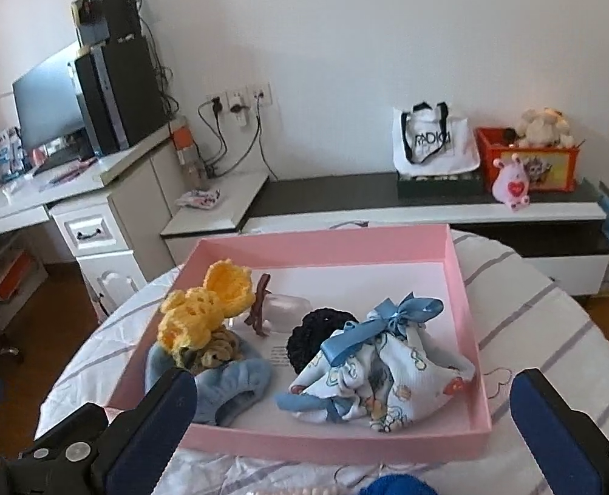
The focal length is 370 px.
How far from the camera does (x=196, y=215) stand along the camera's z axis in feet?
4.339

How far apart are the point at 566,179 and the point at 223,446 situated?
4.335ft

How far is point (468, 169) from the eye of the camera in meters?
1.152

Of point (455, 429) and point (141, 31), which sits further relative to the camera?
point (141, 31)

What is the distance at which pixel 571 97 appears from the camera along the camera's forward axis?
3.487 ft

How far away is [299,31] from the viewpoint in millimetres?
1171

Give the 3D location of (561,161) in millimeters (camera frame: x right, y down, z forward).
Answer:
(853, -306, 1024)

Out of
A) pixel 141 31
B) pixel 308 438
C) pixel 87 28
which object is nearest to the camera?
pixel 308 438

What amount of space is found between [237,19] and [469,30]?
2.691ft

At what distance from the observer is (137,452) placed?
7.0 centimetres

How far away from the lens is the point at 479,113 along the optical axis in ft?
3.950

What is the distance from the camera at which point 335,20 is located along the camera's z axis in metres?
1.126

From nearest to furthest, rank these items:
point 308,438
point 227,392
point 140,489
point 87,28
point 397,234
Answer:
point 140,489
point 308,438
point 227,392
point 397,234
point 87,28

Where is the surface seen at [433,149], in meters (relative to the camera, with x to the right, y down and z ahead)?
(0.422, -0.330, 1.166)

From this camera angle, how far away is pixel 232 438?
231 millimetres

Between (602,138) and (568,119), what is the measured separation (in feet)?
0.607

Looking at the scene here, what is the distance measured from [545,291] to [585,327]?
6.1 centimetres

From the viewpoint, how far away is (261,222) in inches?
48.83

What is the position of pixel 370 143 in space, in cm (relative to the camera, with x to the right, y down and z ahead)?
(24.2, -39.6, 136.3)

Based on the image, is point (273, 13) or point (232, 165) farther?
point (232, 165)

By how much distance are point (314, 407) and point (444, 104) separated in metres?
1.110

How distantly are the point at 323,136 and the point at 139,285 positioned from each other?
0.863 m

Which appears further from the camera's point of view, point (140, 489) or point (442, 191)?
point (442, 191)
